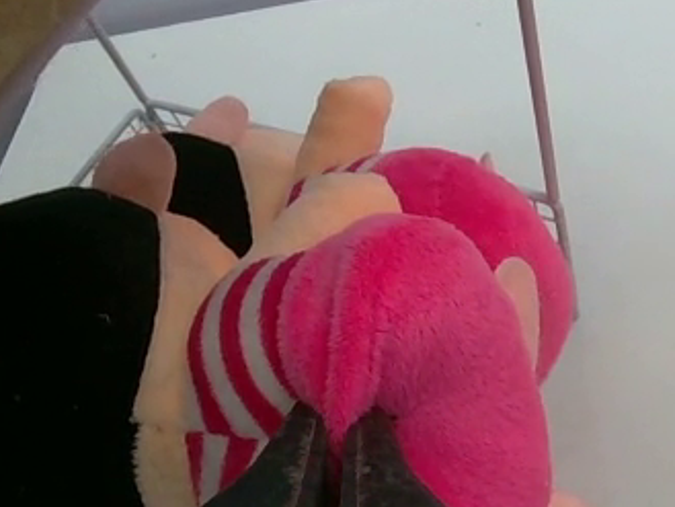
Verify: the surface at 323,220 has smaller depth from the camera than the surface at 89,66. (Y/N)
Y

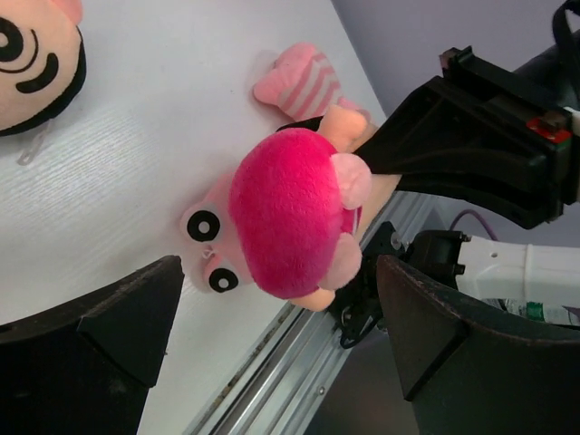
Verify: the surface at 523,304 has smaller depth from the camera than the surface at 528,223. (Y/N)
N

